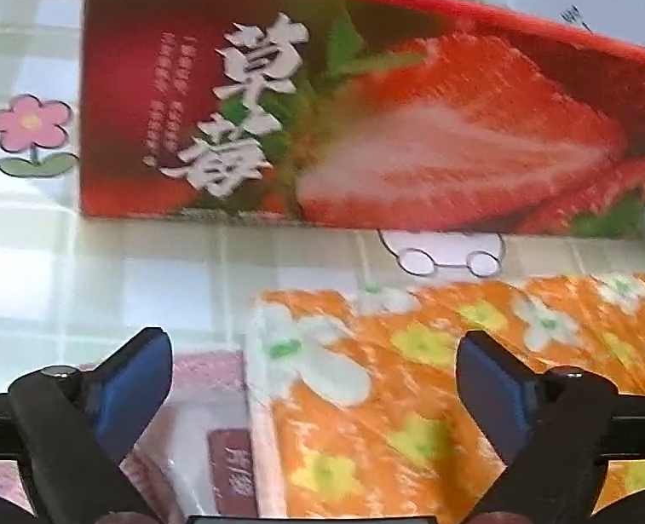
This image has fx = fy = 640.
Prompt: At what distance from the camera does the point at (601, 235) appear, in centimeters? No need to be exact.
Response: 34 centimeters

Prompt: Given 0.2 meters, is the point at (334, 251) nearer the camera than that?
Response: No

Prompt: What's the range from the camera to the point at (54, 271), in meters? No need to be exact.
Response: 0.24 meters

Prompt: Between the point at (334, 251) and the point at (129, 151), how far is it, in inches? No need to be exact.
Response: 4 inches

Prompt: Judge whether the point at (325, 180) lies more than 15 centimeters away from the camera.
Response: Yes

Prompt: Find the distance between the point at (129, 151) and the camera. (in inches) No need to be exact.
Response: 9 inches

